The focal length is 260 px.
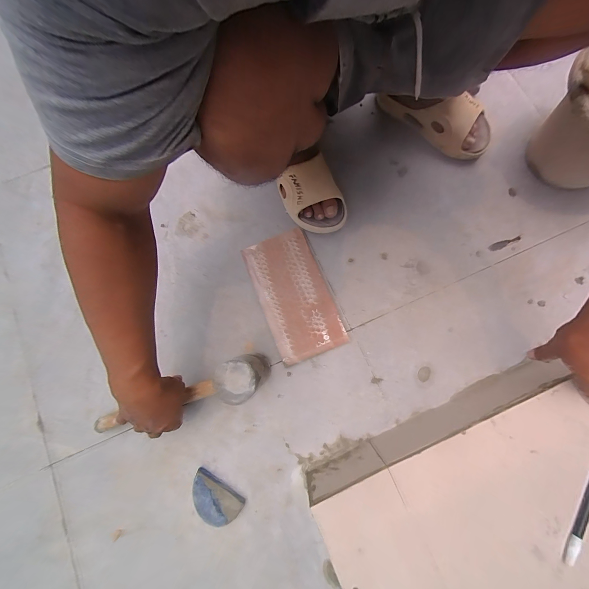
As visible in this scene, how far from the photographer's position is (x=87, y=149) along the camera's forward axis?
0.18 meters

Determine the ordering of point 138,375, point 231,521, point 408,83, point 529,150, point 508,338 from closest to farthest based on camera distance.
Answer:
point 138,375 → point 408,83 → point 231,521 → point 508,338 → point 529,150

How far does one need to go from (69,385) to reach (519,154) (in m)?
1.00

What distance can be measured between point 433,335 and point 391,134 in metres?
0.43

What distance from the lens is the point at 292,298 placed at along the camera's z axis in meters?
0.50

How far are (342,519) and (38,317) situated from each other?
61.0cm

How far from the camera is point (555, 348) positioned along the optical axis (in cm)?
36.6

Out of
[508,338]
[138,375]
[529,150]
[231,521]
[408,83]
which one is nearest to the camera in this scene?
[138,375]

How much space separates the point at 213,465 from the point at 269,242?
1.387 ft

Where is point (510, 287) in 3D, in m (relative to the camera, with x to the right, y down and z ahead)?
(0.425, -0.014, 0.508)

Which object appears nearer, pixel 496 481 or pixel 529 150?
pixel 496 481

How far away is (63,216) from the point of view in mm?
232

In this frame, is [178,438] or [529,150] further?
[529,150]

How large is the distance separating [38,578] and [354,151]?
3.076ft

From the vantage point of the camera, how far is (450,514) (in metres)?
0.35

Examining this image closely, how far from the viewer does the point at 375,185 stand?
553 mm

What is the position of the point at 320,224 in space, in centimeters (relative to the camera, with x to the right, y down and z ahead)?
(5.2, -13.7, 50.4)

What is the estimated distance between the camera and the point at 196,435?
0.46 metres

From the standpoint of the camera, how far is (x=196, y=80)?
152 millimetres

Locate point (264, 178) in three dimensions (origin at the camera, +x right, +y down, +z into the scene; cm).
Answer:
(-2.7, -10.5, 23.2)

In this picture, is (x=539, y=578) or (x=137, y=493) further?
(x=137, y=493)

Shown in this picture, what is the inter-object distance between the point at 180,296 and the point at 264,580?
506mm

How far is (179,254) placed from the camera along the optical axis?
541 mm
